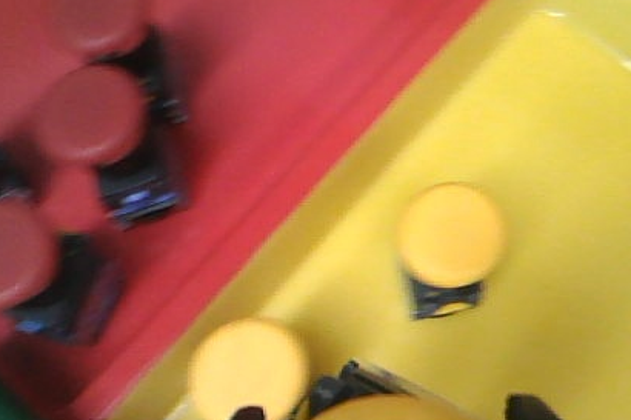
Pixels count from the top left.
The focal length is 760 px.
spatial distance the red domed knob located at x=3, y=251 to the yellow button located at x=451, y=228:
15.6 cm
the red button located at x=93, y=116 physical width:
4.0 cm
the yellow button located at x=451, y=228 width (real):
3.8 cm
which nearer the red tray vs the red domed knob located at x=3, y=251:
The red domed knob
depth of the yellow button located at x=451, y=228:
26.8 cm
